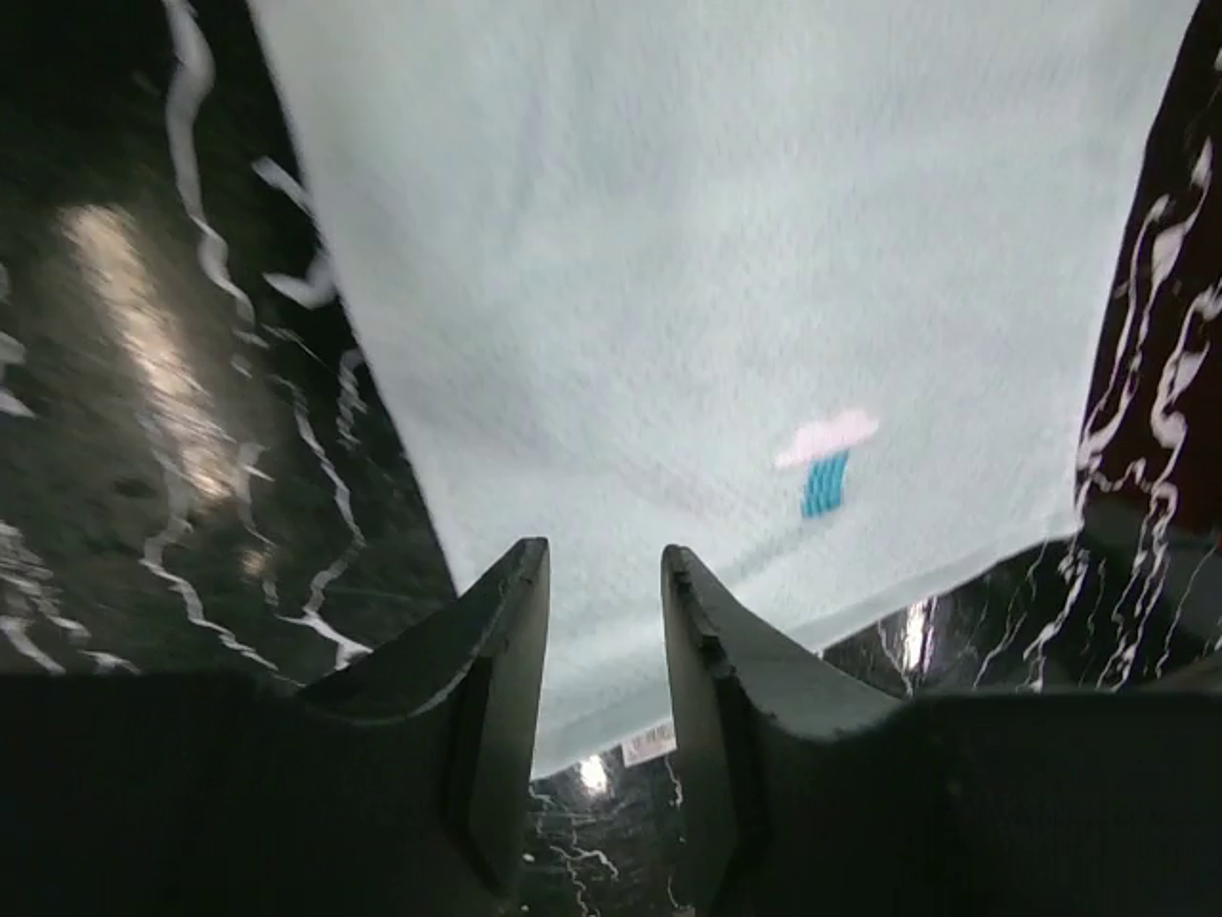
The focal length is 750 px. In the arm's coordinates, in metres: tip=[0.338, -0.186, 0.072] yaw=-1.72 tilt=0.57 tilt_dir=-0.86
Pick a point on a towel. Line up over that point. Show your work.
Towel: at (646, 239)
Spot straight below the gripper: (519, 446)
Gap right in the picture ~ 0.034 m
Gap up in the picture ~ 0.053 m
Picture right, in the arm's axes = (cos(yaw), sin(yaw)) = (cos(-1.72), sin(-1.72)) = (-0.149, -0.989)
Picture up, in the arm's axes = (-sin(yaw), cos(yaw)) = (0.989, -0.149)
Move = gap right * picture right + gap up * picture up = 0.034 * (-0.149, -0.989) + 0.053 * (0.989, -0.149) = (0.047, -0.042) m
New position = tip + move = (0.338, -0.186) + (0.047, -0.042) = (0.385, -0.228) m
Length of the move = sqrt(0.047**2 + (-0.042)**2) = 0.063 m
Lined up before the move (within 0.02 m)? 0.063 >= 0.02, so no
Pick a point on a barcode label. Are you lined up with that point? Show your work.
Barcode label: at (646, 746)
Spot straight below the gripper: (519, 446)
Gap right in the picture ~ 0.045 m
Gap up in the picture ~ -0.130 m
Picture right, in the arm's axes = (cos(yaw), sin(yaw)) = (cos(-1.72), sin(-1.72)) = (-0.149, -0.989)
Picture up, in the arm's axes = (-sin(yaw), cos(yaw)) = (0.989, -0.149)
Move = gap right * picture right + gap up * picture up = 0.045 * (-0.149, -0.989) + (-0.130) * (0.989, -0.149) = (-0.135, -0.025) m
New position = tip + move = (0.338, -0.186) + (-0.135, -0.025) = (0.203, -0.211) m
Length of the move = sqrt((-0.135)**2 + (-0.025)**2) = 0.137 m
Lined up (within 0.02 m)? 0.137 >= 0.02, so no
